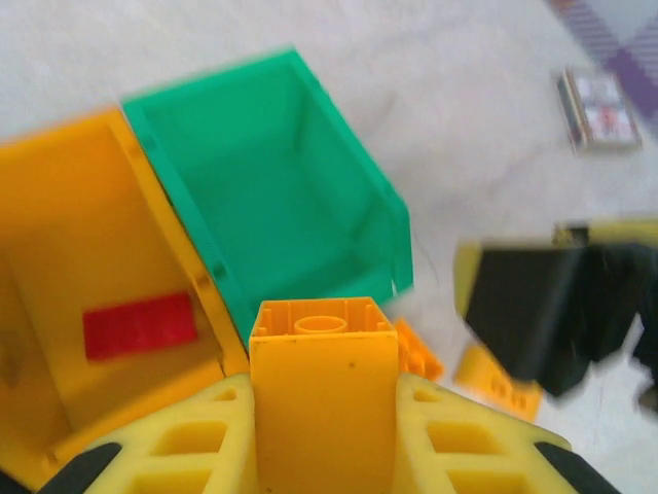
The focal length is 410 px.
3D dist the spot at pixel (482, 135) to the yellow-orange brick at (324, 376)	14.0in
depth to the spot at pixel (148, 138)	9.3in
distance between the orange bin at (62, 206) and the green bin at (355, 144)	8.0in
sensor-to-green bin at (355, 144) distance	10.1in
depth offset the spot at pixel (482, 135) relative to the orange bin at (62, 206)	4.0in
